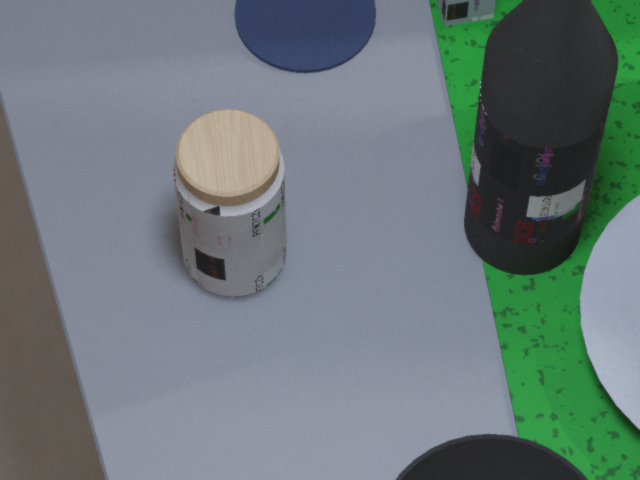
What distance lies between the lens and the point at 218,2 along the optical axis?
4.549ft

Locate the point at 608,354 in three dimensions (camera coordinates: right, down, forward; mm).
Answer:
(177, 70, 1227)

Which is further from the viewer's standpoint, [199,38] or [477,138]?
[199,38]

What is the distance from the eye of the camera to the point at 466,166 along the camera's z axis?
51.81 inches

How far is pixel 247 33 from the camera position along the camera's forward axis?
1368 millimetres

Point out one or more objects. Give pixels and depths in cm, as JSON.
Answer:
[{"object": "jar", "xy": [231, 202], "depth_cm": 117.0}]

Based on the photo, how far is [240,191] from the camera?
116.4cm

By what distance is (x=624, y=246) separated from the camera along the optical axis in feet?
4.155

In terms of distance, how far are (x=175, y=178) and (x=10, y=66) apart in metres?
0.225

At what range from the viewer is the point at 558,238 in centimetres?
124.2

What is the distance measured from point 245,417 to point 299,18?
302mm

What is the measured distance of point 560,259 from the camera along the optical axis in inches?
50.05

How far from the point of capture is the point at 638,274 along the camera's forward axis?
1.264m

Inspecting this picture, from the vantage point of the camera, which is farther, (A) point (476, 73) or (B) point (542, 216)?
(A) point (476, 73)

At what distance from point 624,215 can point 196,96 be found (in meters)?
0.298

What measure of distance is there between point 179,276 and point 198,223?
0.090 metres

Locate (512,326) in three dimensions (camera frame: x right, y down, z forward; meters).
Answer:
(0.121, 0.054, 1.256)

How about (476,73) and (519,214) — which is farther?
(476,73)
